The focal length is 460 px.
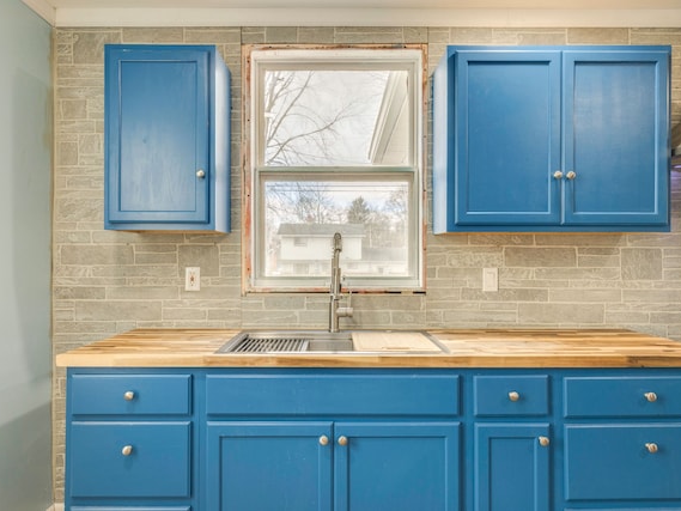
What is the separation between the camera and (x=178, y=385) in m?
1.75

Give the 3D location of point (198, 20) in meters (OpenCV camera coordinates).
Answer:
(-0.72, -1.20, 2.37)

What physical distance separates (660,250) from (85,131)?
3.02 meters

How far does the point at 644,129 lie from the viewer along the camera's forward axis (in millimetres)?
2002

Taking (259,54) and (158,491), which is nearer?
(158,491)

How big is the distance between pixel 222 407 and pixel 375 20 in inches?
77.6

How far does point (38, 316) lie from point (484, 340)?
2122 mm

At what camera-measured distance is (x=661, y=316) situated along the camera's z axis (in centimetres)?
233

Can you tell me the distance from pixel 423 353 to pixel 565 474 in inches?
27.8

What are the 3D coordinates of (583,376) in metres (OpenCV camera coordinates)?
(0.93, 0.46, 1.73)

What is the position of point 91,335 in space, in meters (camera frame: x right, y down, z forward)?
(-1.28, 0.41, 2.40)

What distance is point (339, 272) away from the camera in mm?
2243

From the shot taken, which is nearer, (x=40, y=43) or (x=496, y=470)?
(x=496, y=470)

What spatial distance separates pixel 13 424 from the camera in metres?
2.08

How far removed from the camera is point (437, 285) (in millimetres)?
2360

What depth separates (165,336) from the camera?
2140mm

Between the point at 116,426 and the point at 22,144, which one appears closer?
the point at 116,426

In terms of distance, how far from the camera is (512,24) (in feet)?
7.63

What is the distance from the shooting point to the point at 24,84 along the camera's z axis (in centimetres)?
217

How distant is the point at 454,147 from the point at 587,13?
109cm

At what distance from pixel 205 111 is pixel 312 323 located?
1137mm
